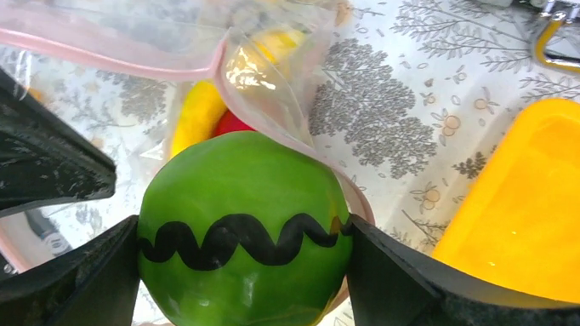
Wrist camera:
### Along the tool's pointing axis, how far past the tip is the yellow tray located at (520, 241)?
5.3 centimeters from the fingertips.

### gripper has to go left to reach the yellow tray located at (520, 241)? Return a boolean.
False

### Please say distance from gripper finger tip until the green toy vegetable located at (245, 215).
Around 4.2 centimeters, I'd say.

